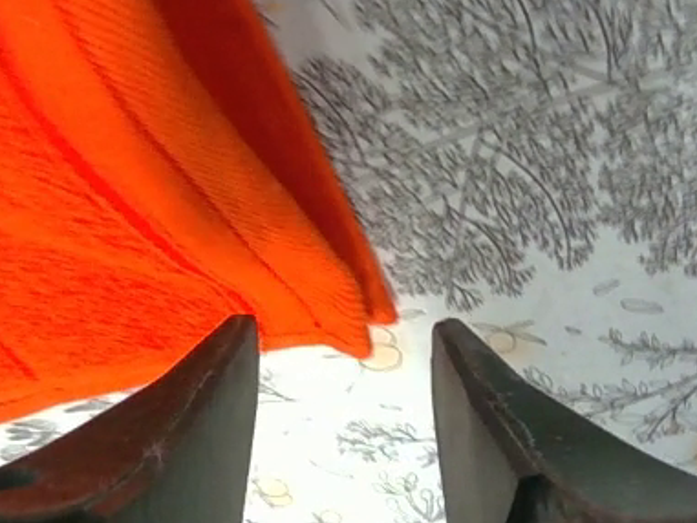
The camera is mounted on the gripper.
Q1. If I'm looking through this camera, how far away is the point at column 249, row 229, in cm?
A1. Roughly 17 centimetres from the viewpoint.

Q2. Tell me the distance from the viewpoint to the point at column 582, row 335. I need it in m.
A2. Looks like 0.19 metres.

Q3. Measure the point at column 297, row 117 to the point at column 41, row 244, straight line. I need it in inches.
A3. Around 3 inches.

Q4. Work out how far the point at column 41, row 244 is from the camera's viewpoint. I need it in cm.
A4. Maybe 18 centimetres.

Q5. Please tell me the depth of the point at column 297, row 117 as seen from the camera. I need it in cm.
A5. The point at column 297, row 117 sits about 16 centimetres away.

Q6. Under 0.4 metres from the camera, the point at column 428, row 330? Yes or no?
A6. yes

